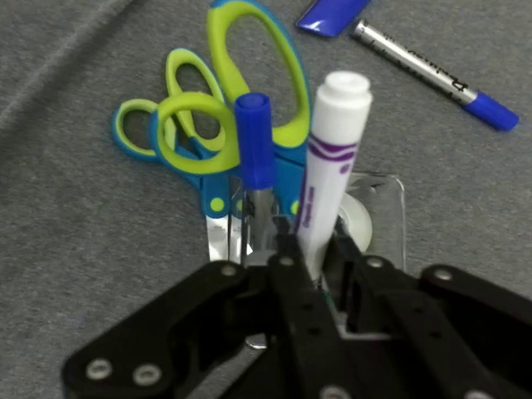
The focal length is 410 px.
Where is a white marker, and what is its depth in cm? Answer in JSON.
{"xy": [344, 97], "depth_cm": 10.8}
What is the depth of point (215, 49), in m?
0.179
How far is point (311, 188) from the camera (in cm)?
13.1
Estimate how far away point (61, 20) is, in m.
0.284
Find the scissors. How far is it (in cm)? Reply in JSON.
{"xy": [179, 106], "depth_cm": 18.4}
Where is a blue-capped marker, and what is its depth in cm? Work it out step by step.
Pixel: (477, 103)
Edge pixels: (355, 27), (515, 126)
Apparent span = sqrt((515 - 355)^2 + (126 - 27)^2) = 188 px
True span ≈ 16.2 cm
Depth = focal length * true span / apparent span = 410 * 16.2 / 188 = 35.3 cm
